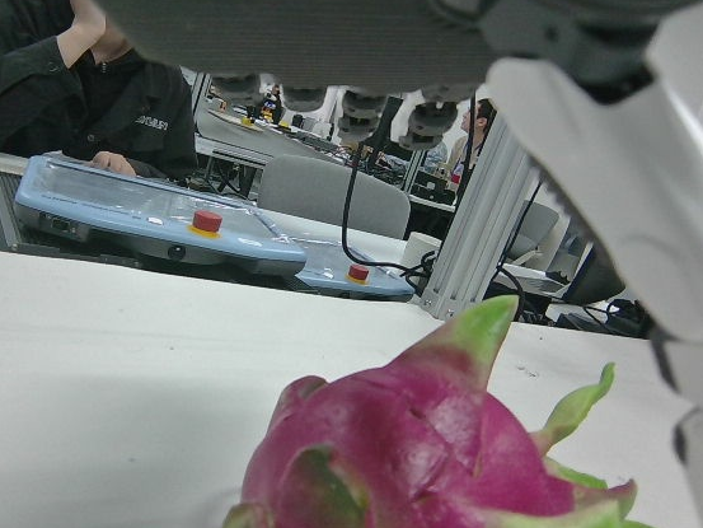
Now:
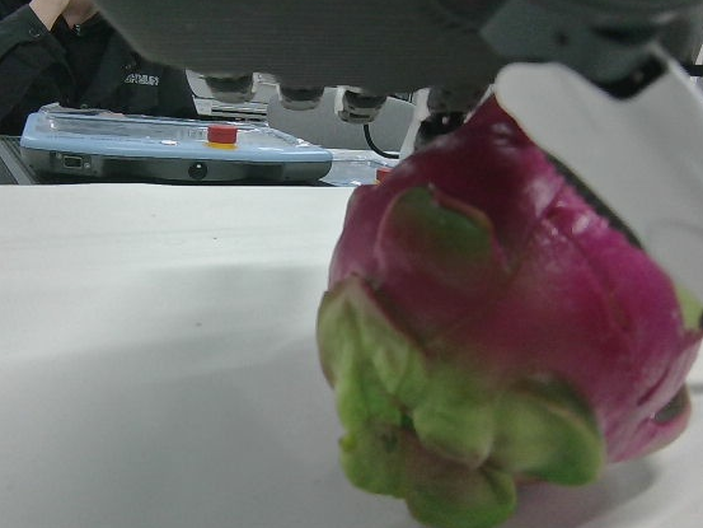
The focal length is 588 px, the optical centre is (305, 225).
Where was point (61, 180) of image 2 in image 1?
[45, 239]
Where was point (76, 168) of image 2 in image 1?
[62, 231]
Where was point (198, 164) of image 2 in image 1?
[178, 247]
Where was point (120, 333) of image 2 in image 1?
[57, 464]
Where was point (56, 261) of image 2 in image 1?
[18, 360]
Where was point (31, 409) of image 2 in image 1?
out of view
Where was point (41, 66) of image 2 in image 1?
[55, 98]
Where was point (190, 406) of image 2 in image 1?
out of view
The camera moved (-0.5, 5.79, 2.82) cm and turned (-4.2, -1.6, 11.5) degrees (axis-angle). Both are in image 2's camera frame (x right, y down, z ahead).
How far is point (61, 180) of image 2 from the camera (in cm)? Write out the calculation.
Same point in image 1: (45, 239)
Lens distortion: small
With the camera's turn undone = (45, 239) rotated by (4.2, 1.6, -11.5) degrees = (68, 245)
Shift in y = 245 - 180 = 65 px
Pixels from centre = 245 - 225 = 20 px
Depth = (focal length · move down - pixels from centre · move ahead) / shift = (588 · 5.79 - 20 · 2.82) / 65 = (3404.52 - 56.4) / 65 = 3348.12 / 65 = 51.5 cm
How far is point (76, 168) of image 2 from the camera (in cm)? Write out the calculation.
Same point in image 1: (62, 231)
Lens distortion: small
With the camera's turn undone = (62, 231) rotated by (4.2, 1.6, -11.5) degrees = (83, 234)
Shift in y = 234 - 168 = 66 px
Pixels from centre = 234 - 225 = 9 px
Depth = (focal length · move down - pixels from centre · move ahead) / shift = (588 · 5.79 - 9 · 2.82) / 66 = (3404.52 - 25.38) / 66 = 3379.14 / 66 = 51.2 cm
